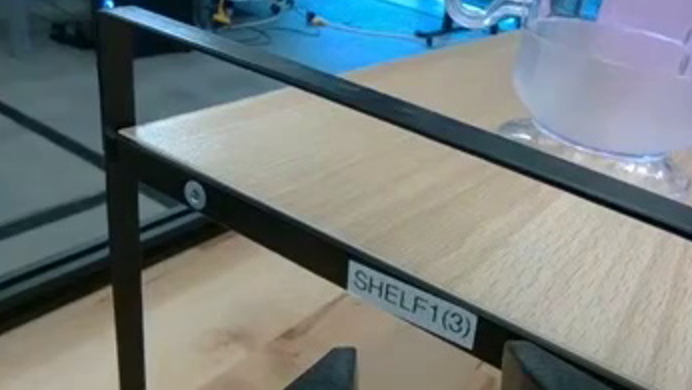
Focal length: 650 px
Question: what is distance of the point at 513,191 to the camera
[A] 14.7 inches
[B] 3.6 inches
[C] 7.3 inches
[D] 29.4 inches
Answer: [C]

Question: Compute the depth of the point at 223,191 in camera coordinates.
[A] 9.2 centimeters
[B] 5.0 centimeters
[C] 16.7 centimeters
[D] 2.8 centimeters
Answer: [C]

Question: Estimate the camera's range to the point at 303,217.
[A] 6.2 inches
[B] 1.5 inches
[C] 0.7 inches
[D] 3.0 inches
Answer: [A]

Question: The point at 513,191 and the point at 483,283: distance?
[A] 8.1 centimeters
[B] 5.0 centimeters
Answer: [B]

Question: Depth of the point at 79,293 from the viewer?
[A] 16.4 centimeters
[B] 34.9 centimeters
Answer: [B]

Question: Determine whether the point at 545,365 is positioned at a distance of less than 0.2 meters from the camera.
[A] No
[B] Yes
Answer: [B]

